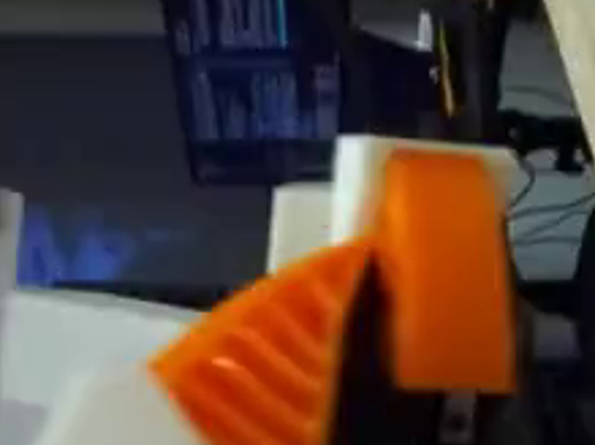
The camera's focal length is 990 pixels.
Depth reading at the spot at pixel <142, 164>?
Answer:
10.2 feet
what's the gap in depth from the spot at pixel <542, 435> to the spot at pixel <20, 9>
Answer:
10.0 feet
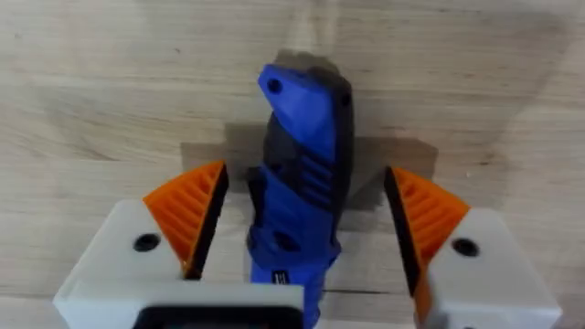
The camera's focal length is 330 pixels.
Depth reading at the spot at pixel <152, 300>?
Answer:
0.4 feet
